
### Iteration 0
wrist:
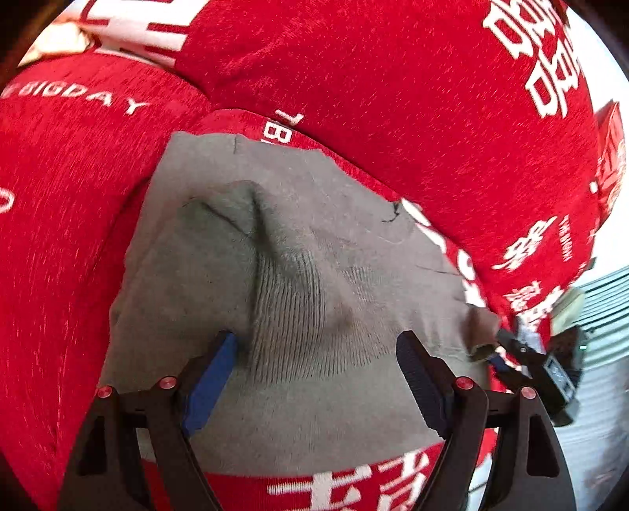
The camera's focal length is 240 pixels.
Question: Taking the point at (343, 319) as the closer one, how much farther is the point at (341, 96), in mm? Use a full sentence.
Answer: Along the optical axis, the point at (341, 96) is offset behind the point at (343, 319) by 57 mm.

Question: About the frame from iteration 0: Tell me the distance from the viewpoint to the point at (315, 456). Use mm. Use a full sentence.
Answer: The distance between the lens and the point at (315, 456) is 126 mm.

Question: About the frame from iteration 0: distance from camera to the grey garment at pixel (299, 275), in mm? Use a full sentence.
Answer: Measured from the camera, the grey garment at pixel (299, 275) is 134 mm away.


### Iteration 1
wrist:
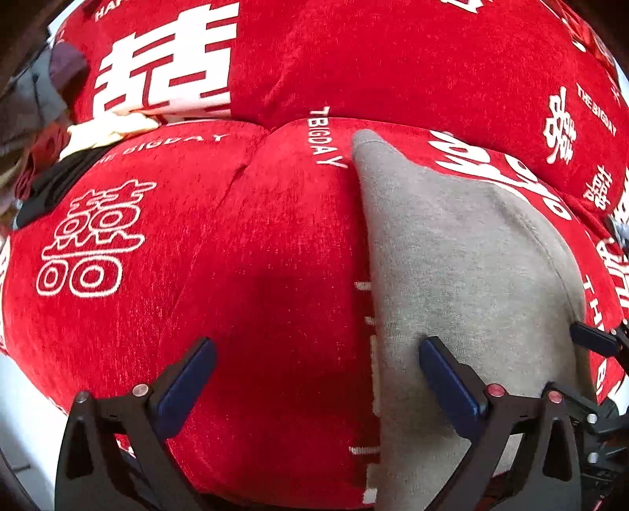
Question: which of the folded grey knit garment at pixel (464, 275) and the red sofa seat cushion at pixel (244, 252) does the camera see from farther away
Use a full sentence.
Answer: Of the two, the folded grey knit garment at pixel (464, 275) and the red sofa seat cushion at pixel (244, 252), the farther is the red sofa seat cushion.

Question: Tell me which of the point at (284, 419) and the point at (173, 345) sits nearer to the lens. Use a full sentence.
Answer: In this photo, of the point at (284, 419) and the point at (173, 345), the one closer to the camera is the point at (284, 419).

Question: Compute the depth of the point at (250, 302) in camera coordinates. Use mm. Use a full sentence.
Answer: From the look of it, the point at (250, 302) is 165 mm from the camera.

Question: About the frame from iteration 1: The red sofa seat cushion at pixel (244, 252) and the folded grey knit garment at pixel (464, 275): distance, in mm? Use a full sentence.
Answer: The actual distance between the red sofa seat cushion at pixel (244, 252) and the folded grey knit garment at pixel (464, 275) is close to 160 mm.

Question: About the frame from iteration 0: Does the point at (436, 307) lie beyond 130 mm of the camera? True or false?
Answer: true

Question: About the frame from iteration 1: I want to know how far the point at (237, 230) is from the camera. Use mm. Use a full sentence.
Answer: The z-distance from the camera to the point at (237, 230) is 207 mm.

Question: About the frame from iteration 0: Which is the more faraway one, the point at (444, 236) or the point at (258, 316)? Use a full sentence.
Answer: In terms of distance to the camera, between the point at (444, 236) and the point at (258, 316) the larger belongs to the point at (444, 236).

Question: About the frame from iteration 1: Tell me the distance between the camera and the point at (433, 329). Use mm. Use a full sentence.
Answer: The depth of the point at (433, 329) is 105 mm.

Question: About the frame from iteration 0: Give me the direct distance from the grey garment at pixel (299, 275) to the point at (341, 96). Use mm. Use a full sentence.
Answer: The distance separating the grey garment at pixel (299, 275) and the point at (341, 96) is roughly 206 mm.

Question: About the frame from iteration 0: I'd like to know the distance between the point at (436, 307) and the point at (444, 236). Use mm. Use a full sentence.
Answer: The estimated distance from the point at (444, 236) to the point at (436, 307) is 194 mm.

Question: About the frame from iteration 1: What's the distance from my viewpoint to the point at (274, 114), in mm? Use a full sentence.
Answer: From the lens, the point at (274, 114) is about 376 mm away.

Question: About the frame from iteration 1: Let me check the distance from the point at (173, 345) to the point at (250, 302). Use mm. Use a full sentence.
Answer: Going straight from the point at (173, 345) to the point at (250, 302) covers 70 mm.

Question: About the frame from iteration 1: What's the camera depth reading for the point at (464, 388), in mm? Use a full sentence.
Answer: Relative to the camera, the point at (464, 388) sits at a depth of 65 mm.

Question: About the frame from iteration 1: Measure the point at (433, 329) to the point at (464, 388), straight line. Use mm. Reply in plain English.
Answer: Straight-line distance, the point at (433, 329) to the point at (464, 388): 42 mm.

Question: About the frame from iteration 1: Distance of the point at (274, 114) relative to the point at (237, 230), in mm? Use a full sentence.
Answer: The actual distance between the point at (237, 230) and the point at (274, 114) is close to 300 mm.

